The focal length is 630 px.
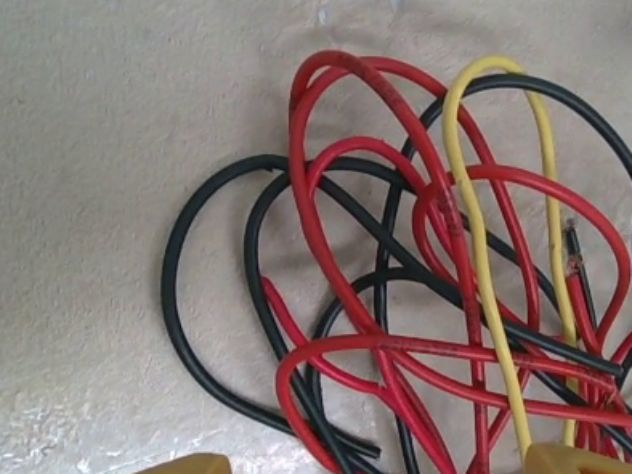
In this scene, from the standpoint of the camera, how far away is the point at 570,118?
0.188 meters

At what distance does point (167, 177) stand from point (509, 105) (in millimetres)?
99

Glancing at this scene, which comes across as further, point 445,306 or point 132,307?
point 445,306

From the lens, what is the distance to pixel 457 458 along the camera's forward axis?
181mm

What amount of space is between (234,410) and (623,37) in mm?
164

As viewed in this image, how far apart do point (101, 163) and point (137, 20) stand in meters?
0.031

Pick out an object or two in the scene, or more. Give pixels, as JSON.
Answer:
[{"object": "cables", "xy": [502, 347]}]

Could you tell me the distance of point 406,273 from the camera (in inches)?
6.05

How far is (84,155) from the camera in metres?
0.133

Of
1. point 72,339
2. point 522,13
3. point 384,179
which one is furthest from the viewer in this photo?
point 522,13

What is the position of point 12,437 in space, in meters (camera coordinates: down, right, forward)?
(0.041, -0.062, 0.132)

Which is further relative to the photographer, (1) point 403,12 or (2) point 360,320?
(1) point 403,12

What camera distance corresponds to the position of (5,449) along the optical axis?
5.17 inches

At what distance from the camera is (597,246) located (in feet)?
0.647

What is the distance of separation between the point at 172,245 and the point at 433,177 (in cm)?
5.8

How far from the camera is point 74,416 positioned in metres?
0.136

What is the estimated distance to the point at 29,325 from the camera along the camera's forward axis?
0.131 metres

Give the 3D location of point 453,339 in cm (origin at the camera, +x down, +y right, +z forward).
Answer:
(2.9, 3.9, 17.6)
